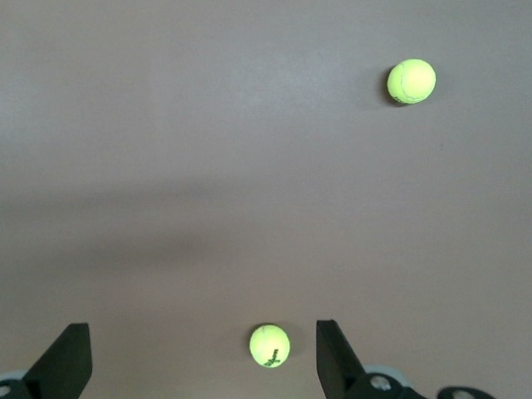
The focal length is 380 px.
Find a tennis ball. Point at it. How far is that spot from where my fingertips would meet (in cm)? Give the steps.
Where the fingertips would meet: pixel (204, 327), depth ≈ 16.4 cm
Tennis ball: pixel (412, 77), depth ≈ 56.2 cm
Forward = object depth − fingertip depth = 56.2 − 16.4 = 39.8 cm
Right of the fingertips ≈ 28.1 cm
Down from the fingertips ≈ -22.2 cm
Distance = √(forward² + right² + down²) = √(39.8² + 28.1² + (-22.2)²) = 53.5 cm
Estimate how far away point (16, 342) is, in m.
0.700
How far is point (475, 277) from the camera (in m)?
0.671
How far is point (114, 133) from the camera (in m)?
0.634
